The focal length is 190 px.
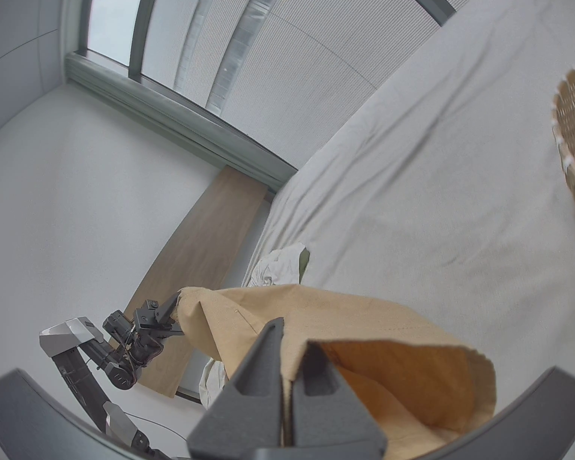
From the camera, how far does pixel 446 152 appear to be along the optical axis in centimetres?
28.8

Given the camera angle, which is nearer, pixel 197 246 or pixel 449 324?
pixel 449 324

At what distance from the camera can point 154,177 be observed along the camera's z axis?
1172 millimetres

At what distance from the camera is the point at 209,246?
112.2 cm

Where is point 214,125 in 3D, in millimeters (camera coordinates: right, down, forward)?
(-517, -736, 1217)

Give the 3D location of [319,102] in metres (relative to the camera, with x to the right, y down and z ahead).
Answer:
(0.200, -0.771, 1.038)

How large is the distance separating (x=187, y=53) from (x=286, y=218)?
1.320m

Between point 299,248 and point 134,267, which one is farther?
point 134,267

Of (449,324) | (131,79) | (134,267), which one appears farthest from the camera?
(131,79)

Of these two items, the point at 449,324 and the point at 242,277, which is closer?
the point at 449,324

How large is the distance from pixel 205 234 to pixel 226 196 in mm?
341

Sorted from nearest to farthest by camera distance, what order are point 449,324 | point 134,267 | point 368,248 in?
1. point 449,324
2. point 368,248
3. point 134,267

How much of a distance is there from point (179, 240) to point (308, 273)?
2.806ft

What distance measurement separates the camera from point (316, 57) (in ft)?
2.755

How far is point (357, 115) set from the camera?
84.1 cm

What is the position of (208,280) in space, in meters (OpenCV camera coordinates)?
(-0.442, 0.283, 1.030)

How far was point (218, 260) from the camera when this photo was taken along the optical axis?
3.642ft

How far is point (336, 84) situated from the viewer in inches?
36.73

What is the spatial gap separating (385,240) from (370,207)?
11.4 cm

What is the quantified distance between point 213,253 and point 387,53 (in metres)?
1.495

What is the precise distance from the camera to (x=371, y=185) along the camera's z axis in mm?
473

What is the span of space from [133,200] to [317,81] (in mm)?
1348

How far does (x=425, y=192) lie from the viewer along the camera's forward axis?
1.007 ft
